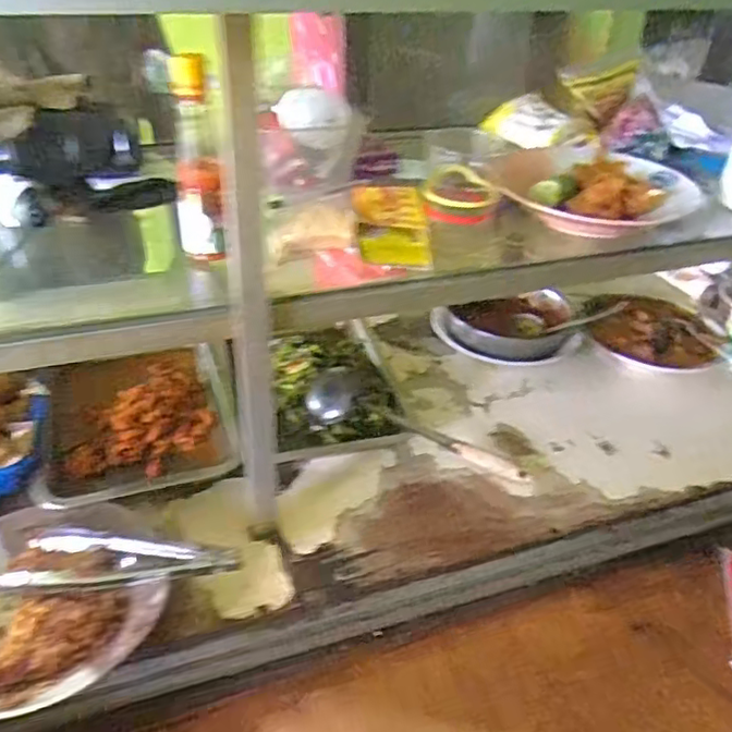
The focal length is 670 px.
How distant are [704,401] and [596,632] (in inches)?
13.84

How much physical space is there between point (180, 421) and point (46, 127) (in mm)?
330

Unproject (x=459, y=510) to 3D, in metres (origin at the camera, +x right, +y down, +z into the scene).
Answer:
(0.096, 0.149, 0.693)

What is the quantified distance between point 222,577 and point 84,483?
17.9 cm

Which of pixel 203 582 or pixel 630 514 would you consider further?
pixel 630 514

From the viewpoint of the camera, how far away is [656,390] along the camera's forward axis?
84.3 cm

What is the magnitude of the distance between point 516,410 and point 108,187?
0.527 meters

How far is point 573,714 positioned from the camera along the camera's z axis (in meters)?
0.575

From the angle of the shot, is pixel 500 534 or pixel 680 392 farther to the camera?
pixel 680 392

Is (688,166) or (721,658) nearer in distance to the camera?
(721,658)

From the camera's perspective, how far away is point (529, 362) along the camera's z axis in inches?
35.09

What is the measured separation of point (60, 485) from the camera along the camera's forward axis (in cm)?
66.1

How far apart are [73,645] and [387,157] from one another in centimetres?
58.4

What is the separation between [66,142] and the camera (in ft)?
1.955

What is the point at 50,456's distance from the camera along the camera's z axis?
69.3 centimetres

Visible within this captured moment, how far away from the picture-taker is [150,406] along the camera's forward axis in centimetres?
74.8

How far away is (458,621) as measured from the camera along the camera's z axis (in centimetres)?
62.7

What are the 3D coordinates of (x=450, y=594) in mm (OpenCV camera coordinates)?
(81, 218, 640)

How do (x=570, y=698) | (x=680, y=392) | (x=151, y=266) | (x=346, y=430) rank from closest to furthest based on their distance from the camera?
(x=570, y=698), (x=151, y=266), (x=346, y=430), (x=680, y=392)

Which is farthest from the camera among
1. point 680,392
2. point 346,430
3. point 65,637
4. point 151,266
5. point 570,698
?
point 680,392

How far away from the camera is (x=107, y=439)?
2.386 ft

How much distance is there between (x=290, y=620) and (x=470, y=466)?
10.30 inches

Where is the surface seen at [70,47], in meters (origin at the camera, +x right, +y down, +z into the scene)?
(-0.431, -0.465, 0.977)
